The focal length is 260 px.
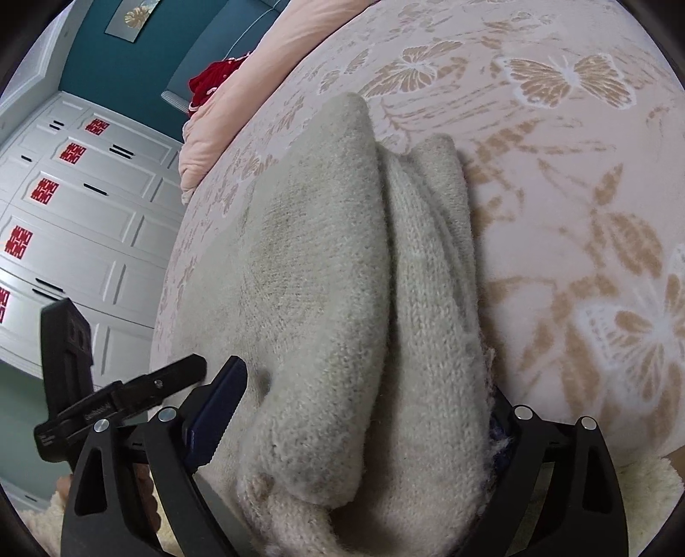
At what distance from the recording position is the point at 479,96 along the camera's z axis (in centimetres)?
13.4

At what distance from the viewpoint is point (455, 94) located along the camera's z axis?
15.0 cm

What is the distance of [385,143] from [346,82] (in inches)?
8.56

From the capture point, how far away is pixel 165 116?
57.65 inches

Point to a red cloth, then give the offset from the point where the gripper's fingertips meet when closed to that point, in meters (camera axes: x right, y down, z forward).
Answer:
(214, 81), offset (-0.670, -1.101, 0.798)

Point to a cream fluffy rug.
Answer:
(642, 492)

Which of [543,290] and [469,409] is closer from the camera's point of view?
[469,409]

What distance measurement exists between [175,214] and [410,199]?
1.987 m

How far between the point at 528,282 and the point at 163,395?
0.203 metres

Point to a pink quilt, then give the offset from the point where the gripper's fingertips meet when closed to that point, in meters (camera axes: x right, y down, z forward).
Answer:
(214, 141), offset (-0.517, -0.618, 0.715)

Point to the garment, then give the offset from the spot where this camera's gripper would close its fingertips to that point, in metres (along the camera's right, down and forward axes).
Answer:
[326, 266], offset (-0.008, -0.044, -0.037)

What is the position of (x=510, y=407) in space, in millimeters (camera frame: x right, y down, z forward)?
(56, 40, 70)

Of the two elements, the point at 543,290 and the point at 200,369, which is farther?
the point at 200,369

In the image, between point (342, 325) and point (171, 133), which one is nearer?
point (342, 325)

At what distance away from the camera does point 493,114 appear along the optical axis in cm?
12.3

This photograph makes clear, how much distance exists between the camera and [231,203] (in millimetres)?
451

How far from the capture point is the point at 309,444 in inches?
2.41

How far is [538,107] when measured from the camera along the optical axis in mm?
100

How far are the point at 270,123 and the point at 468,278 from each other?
596 mm

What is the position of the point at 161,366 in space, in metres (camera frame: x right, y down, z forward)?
(-0.458, 0.196, 0.530)

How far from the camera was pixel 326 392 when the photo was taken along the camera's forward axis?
0.068m
